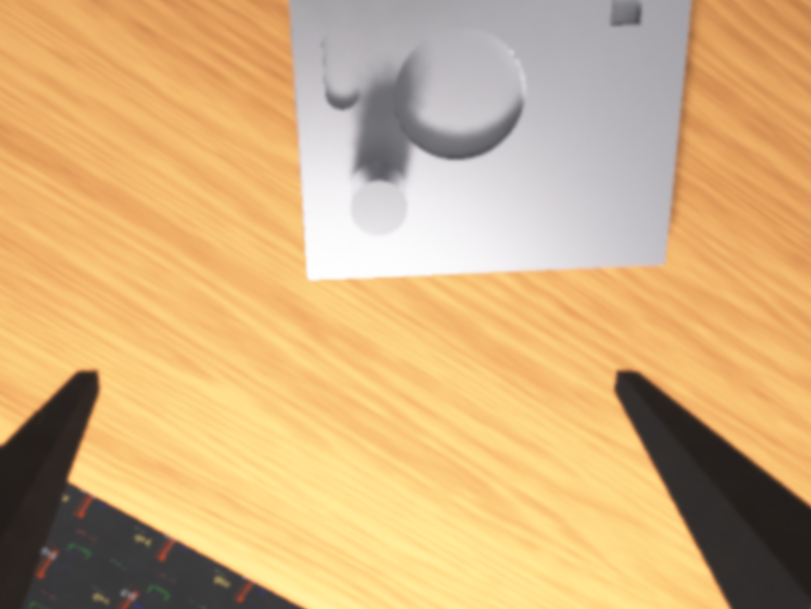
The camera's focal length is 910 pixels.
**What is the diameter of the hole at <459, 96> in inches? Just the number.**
2

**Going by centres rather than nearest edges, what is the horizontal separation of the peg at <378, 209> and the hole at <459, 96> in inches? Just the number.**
2

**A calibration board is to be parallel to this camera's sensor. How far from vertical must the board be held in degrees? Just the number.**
66

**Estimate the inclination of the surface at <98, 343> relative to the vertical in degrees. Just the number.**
90

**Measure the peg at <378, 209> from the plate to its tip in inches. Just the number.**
1

